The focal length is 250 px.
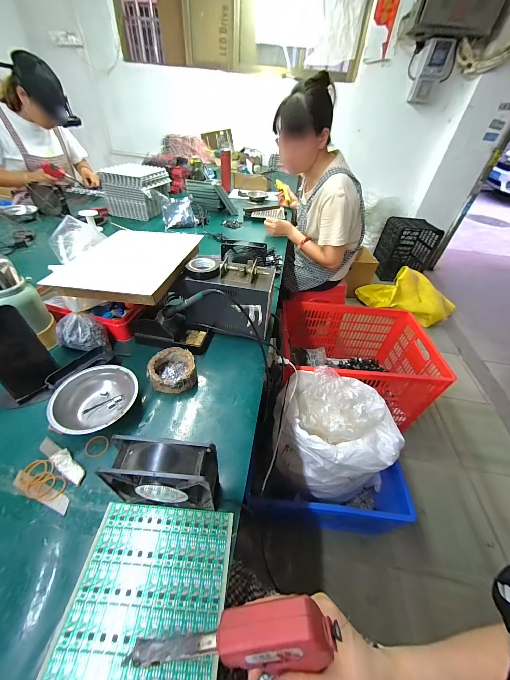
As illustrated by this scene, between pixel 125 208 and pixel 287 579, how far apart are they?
1.559 meters

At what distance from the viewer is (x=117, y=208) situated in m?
1.143

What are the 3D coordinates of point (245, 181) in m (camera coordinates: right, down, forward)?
(-0.062, -1.061, 1.676)

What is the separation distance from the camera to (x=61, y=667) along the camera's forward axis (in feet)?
0.773

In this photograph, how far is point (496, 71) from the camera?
167.8 cm

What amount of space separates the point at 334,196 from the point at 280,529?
1.168 meters

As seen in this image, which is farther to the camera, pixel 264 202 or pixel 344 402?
pixel 264 202

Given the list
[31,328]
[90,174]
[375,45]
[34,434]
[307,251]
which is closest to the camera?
[34,434]

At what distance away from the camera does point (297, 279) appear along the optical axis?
1.202 m

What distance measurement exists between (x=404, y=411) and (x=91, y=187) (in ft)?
6.634

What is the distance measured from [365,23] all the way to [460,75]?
0.754 metres

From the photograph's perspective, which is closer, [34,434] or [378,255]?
[34,434]

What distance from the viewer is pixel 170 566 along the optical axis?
29.2 centimetres

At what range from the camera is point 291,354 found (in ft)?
3.783

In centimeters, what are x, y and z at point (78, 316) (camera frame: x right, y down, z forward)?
(-34.8, -4.5, 49.2)

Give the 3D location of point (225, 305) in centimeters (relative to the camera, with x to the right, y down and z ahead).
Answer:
(-6.3, -7.3, 52.8)

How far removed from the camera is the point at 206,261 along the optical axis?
0.537 m

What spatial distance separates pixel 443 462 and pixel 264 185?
1.875 meters

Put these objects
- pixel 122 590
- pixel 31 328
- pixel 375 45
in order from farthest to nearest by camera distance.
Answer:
pixel 375 45, pixel 31 328, pixel 122 590

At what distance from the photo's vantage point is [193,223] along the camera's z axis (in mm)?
1129

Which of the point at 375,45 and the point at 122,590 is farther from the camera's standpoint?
the point at 375,45

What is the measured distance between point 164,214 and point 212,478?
112.3 centimetres

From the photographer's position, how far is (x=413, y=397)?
3.643 ft
